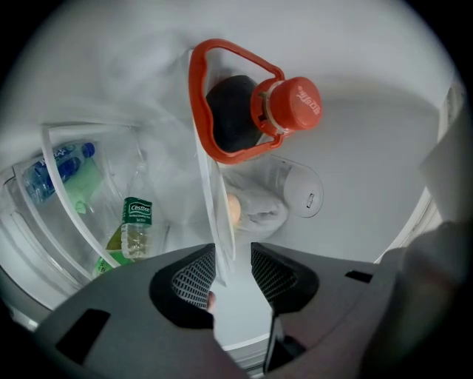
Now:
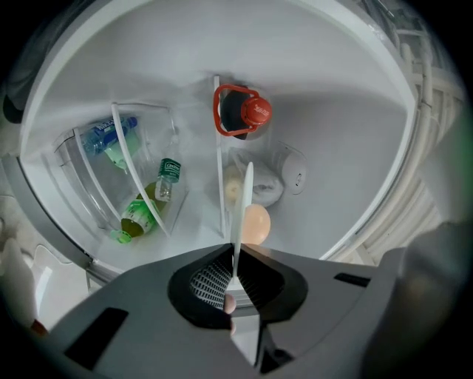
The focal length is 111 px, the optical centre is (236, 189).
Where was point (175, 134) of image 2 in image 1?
[142, 159]
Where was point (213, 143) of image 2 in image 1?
[195, 165]
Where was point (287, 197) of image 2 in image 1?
[292, 221]
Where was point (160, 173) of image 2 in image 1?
[123, 220]
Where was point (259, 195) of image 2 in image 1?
[260, 224]
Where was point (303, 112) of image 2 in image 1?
hidden
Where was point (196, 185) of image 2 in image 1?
[177, 219]
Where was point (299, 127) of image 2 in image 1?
[301, 136]
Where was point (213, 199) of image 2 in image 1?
[202, 234]
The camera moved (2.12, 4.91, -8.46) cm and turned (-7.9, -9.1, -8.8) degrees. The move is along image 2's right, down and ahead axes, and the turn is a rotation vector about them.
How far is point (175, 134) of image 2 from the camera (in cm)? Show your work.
Match in image 1: (142, 159)
Lens distortion: too large to triangulate
Estimated depth ≈ 39.5 cm
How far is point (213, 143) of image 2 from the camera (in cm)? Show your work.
Match in image 1: (195, 165)
Lens distortion: small
Without the rotation = (195, 165) rotated by (7.9, 9.1, 8.8) degrees = (218, 145)
Parallax in x = 218 − 213 = 5 px, too small to triangulate
Estimated depth ≈ 43.6 cm
